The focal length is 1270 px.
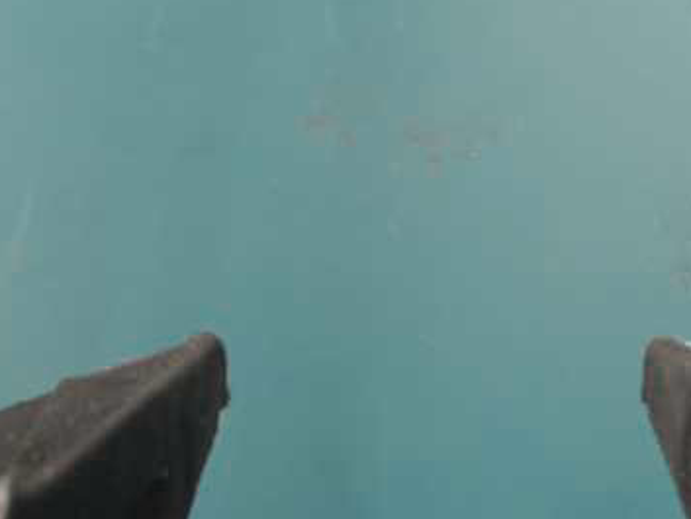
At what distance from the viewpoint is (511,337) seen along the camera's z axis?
0.32m

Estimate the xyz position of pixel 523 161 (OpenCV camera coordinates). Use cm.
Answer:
(5.1, -2.8, 36.7)

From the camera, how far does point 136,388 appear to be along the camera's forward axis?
0.13 metres

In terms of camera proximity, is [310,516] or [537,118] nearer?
[310,516]

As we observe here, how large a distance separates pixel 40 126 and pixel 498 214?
5.07 inches

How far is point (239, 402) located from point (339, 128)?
0.327 ft

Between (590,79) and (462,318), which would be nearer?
(462,318)

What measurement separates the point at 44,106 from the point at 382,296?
11.2 cm

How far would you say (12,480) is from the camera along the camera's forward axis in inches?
3.87

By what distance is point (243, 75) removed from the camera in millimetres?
379

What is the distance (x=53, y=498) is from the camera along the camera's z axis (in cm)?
10.0

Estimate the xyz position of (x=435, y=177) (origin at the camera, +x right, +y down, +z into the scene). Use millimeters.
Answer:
(25, -23, 360)

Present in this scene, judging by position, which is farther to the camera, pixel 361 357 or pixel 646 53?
pixel 646 53

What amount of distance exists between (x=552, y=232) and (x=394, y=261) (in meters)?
0.05

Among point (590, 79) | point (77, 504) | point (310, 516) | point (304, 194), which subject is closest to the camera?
point (77, 504)

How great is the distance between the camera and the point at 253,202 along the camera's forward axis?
13.65 inches

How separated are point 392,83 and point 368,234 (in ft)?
0.20

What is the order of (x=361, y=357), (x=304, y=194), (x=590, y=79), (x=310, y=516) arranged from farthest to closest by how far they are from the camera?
(x=590, y=79)
(x=304, y=194)
(x=361, y=357)
(x=310, y=516)

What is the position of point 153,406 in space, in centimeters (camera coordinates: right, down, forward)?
(-1.9, 1.4, 12.5)

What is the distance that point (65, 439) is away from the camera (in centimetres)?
11.0

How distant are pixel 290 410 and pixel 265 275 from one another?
4.2cm

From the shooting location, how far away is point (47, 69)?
373 mm

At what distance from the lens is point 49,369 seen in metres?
0.30
